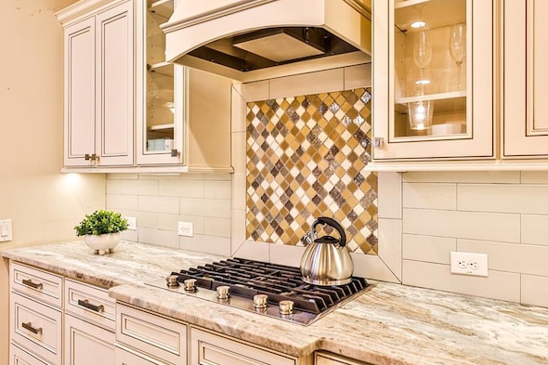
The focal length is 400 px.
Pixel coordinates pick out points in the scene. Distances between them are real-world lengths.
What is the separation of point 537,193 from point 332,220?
710mm

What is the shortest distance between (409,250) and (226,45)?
118 centimetres

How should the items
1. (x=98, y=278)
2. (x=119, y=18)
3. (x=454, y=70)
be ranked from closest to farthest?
(x=454, y=70)
(x=98, y=278)
(x=119, y=18)

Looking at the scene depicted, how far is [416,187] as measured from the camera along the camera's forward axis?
62.0 inches

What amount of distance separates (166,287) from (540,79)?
1428 millimetres

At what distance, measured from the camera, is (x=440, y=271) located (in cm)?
152

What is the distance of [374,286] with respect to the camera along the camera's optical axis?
5.18 ft

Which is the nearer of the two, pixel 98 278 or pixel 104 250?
pixel 98 278

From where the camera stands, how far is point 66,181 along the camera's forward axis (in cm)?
269

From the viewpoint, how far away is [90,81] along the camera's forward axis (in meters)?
2.43

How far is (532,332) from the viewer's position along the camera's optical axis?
3.64ft

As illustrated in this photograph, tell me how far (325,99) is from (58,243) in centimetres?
197

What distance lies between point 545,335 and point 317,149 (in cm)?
109

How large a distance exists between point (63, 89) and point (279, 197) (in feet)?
5.65

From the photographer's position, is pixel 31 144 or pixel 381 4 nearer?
pixel 381 4

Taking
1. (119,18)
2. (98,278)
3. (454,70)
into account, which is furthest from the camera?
(119,18)

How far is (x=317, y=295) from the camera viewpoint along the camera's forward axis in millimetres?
1367

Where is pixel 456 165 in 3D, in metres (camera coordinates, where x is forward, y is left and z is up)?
(1.20, -0.55, 0.05)

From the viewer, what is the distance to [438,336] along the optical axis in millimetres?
1076

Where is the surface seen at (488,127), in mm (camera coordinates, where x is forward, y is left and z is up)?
(1149, -622, 159)

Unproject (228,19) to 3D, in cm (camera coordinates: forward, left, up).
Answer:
(150, 17, 61)

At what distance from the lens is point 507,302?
4.51 ft

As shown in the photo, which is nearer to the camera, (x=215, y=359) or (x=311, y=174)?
(x=215, y=359)
